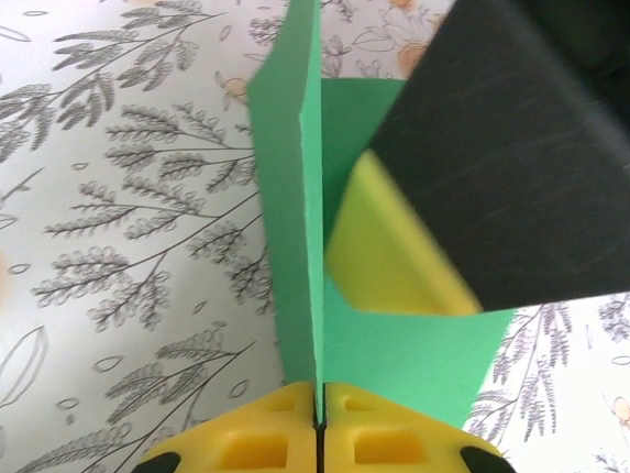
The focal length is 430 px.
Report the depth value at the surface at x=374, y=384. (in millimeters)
133 mm
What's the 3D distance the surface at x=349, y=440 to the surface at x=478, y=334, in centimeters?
10.3 cm
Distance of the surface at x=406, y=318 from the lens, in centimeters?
14.3 cm
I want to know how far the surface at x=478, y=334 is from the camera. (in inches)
6.1 in
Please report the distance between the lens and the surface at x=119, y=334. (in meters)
0.120 m
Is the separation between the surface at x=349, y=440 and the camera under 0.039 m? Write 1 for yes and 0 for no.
0
